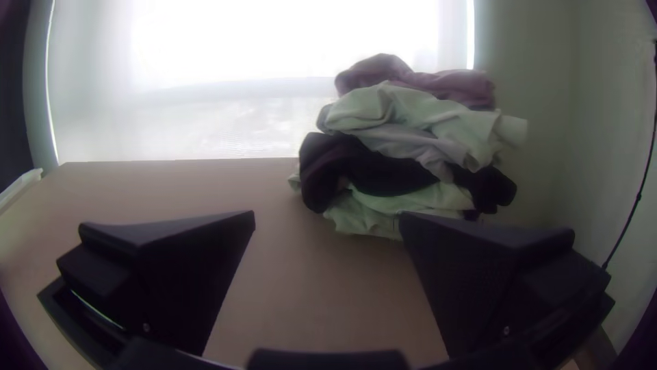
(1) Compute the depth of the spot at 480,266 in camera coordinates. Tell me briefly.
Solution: 5.0 centimetres from the camera.
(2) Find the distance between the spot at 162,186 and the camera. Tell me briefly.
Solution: Looks like 39.4 centimetres.
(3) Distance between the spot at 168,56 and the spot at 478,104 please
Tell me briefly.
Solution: About 78.9 centimetres.
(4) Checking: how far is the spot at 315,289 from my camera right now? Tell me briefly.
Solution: Around 21.3 centimetres.
